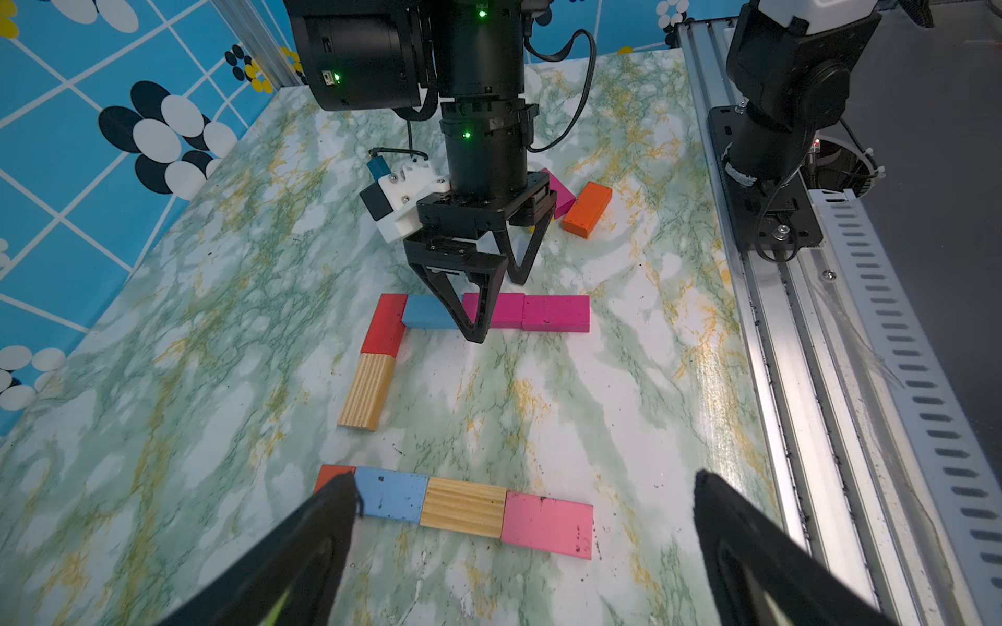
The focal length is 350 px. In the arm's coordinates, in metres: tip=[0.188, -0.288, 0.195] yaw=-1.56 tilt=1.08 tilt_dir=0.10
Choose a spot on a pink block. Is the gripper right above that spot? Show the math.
Pink block: at (548, 525)
Where the gripper would land: (559, 525)
Gap right in the image ≈ -0.007 m
Gap up in the image ≈ 0.001 m
Image right, in the arm's axes = (cos(yaw), sin(yaw)) = (cos(-1.56), sin(-1.56)) = (0.011, -1.000)
Image up, in the arm's axes = (-sin(yaw), cos(yaw)) = (1.000, 0.011)
Move = gap right × image right + gap up × image up = -0.007 × (0.011, -1.000) + 0.001 × (1.000, 0.011) = (0.001, 0.007) m
Target = tip + move = (0.188, -0.288) + (0.001, 0.007) = (0.189, -0.281) m
Distance to move = √(0.001² + 0.007²) = 0.007 m
Lined up (within 0.02 m)? 0.007 < 0.02, so yes
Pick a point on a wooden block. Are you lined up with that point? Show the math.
Wooden block: at (464, 507)
Where the gripper would land: (559, 525)
Gap right in the image ≈ -0.066 m
Gap up in the image ≈ 0.011 m
Image right, in the arm's axes = (cos(yaw), sin(yaw)) = (cos(-1.56), sin(-1.56)) = (0.011, -1.000)
Image up, in the arm's axes = (-sin(yaw), cos(yaw)) = (1.000, 0.011)
Move = gap right × image right + gap up × image up = -0.066 × (0.011, -1.000) + 0.011 × (1.000, 0.011) = (0.010, 0.066) m
Target = tip + move = (0.188, -0.288) + (0.010, 0.066) = (0.198, -0.222) m
Distance to move = √(0.010² + 0.066²) = 0.067 m
Lined up (within 0.02 m)? 0.067 ≥ 0.02, so no
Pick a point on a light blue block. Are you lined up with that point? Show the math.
Light blue block: at (391, 492)
Where the gripper would land: (559, 525)
Gap right in the image ≈ -0.122 m
Gap up in the image ≈ 0.020 m
Image right, in the arm's axes = (cos(yaw), sin(yaw)) = (cos(-1.56), sin(-1.56)) = (0.011, -1.000)
Image up, in the arm's axes = (-sin(yaw), cos(yaw)) = (1.000, 0.011)
Move = gap right × image right + gap up × image up = -0.122 × (0.011, -1.000) + 0.020 × (1.000, 0.011) = (0.019, 0.122) m
Target = tip + move = (0.188, -0.288) + (0.019, 0.122) = (0.207, -0.166) m
Distance to move = √(0.019² + 0.122²) = 0.123 m
Lined up (within 0.02 m)? 0.123 ≥ 0.02, so no
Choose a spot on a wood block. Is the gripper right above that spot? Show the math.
Wood block: at (593, 201)
Where the gripper would land: (559, 525)
Gap right in the image ≈ 0.055 m
Gap up in the image ≈ 0.275 m
Image right, in the arm's axes = (cos(yaw), sin(yaw)) = (cos(-1.56), sin(-1.56)) = (0.011, -1.000)
Image up, in the arm's axes = (-sin(yaw), cos(yaw)) = (1.000, 0.011)
Move = gap right × image right + gap up × image up = 0.055 × (0.011, -1.000) + 0.275 × (1.000, 0.011) = (0.276, -0.052) m
Target = tip + move = (0.188, -0.288) + (0.276, -0.052) = (0.464, -0.340) m
Distance to move = √(0.276² + (-0.052)²) = 0.281 m
Lined up (within 0.02 m)? 0.281 ≥ 0.02, so no
